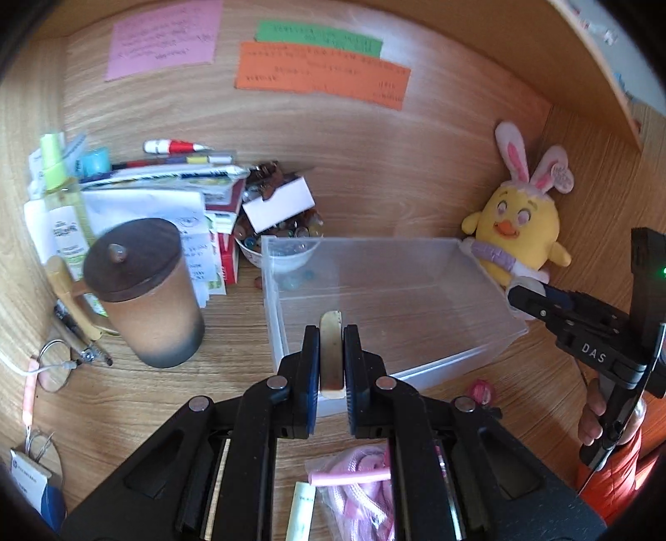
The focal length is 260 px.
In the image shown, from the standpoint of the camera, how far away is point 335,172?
1.073 ft

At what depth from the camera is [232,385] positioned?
20.0 cm

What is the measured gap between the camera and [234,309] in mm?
265

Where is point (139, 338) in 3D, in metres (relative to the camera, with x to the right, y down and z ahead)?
(-0.153, 0.055, 0.154)

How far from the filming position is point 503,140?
31.1cm

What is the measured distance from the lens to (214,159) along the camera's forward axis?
0.748 feet

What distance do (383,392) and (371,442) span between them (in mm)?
162

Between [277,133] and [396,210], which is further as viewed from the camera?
[396,210]

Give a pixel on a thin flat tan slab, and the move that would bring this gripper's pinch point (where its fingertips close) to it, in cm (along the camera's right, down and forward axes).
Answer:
(332, 354), offset (0.0, 0.0, -3.0)

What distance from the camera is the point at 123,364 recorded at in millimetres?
179

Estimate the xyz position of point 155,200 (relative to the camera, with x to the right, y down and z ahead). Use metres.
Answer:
(-0.136, -0.053, 0.157)

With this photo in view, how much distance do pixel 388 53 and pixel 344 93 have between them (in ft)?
0.262

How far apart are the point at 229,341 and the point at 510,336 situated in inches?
11.04

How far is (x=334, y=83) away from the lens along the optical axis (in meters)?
0.244

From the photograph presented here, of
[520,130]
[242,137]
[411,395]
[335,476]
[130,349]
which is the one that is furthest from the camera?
[520,130]

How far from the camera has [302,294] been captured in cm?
29.7

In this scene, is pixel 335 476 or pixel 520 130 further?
pixel 520 130

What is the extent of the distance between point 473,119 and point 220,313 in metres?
0.439
